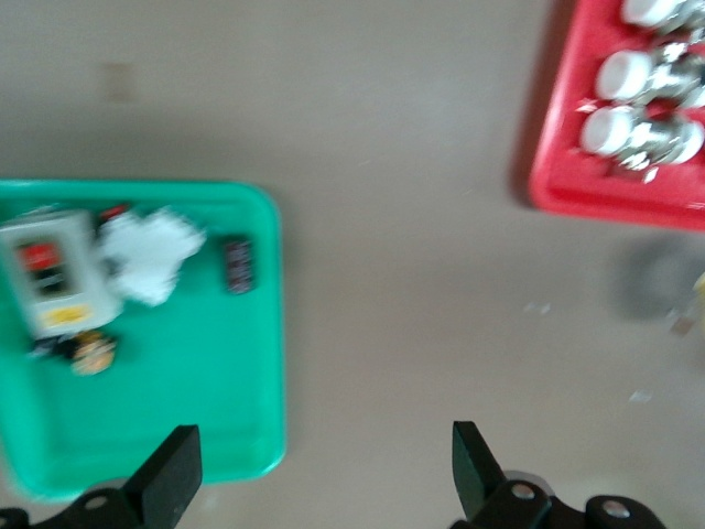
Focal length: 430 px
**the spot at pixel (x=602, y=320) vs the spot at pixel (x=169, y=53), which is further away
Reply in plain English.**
The spot at pixel (x=602, y=320) is the more distant one.

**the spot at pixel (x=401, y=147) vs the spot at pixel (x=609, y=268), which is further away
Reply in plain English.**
The spot at pixel (x=609, y=268) is the more distant one.

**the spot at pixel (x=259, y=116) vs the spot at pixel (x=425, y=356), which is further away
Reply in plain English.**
The spot at pixel (x=425, y=356) is the more distant one.

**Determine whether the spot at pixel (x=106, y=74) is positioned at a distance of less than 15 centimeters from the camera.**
nope

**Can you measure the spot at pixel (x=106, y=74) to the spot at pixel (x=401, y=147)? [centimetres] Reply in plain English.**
It's about 25.5 centimeters.

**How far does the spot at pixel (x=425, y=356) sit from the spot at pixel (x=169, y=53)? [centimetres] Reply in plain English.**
The distance is about 39.2 centimeters.

